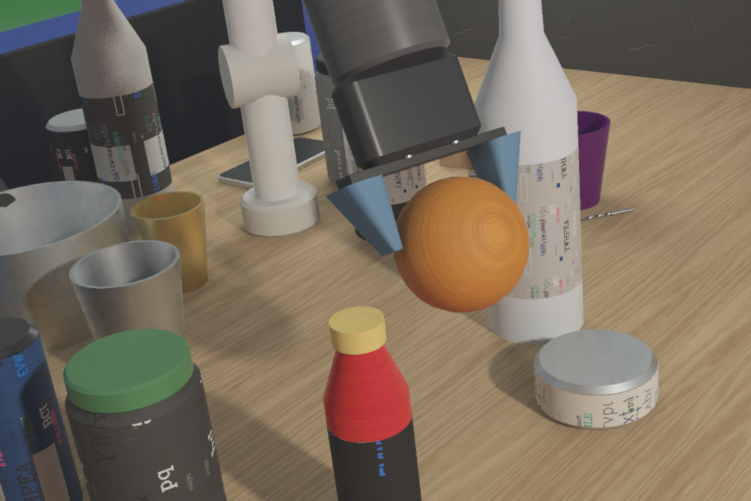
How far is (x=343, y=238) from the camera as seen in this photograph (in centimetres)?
106.4

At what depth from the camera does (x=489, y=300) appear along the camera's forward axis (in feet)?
1.95

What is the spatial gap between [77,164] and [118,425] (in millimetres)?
636

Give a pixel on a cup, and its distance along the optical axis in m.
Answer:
(177, 230), 0.955 m

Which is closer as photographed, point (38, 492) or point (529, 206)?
point (38, 492)

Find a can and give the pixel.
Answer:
(596,379)

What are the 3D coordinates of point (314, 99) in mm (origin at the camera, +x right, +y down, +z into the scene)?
(-79, -194, 1375)

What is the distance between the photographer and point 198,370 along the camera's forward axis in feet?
2.02

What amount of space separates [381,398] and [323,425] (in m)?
0.20

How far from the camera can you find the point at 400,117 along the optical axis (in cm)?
59.6

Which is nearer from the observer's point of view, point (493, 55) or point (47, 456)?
point (47, 456)

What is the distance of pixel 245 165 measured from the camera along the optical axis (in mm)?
1271

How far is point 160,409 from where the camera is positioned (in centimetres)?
57.9

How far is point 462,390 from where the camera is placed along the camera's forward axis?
0.79 metres

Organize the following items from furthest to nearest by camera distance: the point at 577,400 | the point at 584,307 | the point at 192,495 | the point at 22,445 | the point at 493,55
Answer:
the point at 584,307 > the point at 493,55 > the point at 577,400 > the point at 22,445 > the point at 192,495

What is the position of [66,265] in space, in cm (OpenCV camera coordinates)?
(-25.8, 1.3, 89.3)

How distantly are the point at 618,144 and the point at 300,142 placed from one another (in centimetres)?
38.7

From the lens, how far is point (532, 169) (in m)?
0.78

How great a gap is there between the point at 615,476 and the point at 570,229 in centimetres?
20.5
